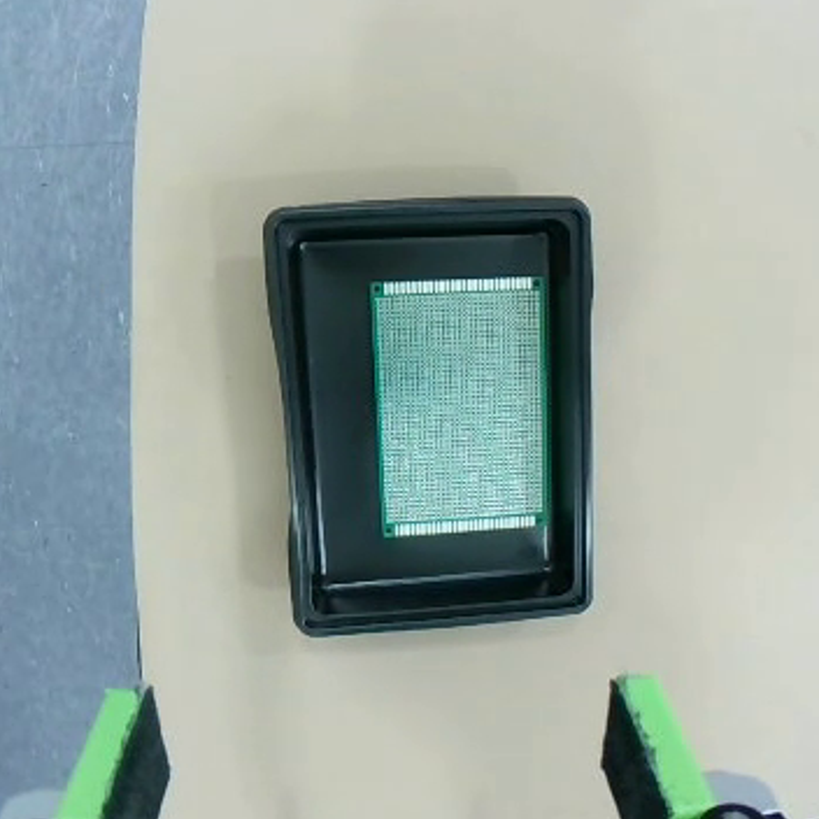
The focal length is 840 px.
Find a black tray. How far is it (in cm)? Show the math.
Pixel: (361, 578)
Endpoints: (424, 201), (452, 623)
Size in the image = √((452 − 424)² + (623 − 201)²) = 423 px
Physical size ≈ 18.9 cm
Distance = focal length × physical size / size in the image = 840 × 18.9 / 423 = 37.5 cm
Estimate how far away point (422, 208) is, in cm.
33.9
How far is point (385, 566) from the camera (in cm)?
40.0
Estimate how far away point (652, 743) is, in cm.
11.6
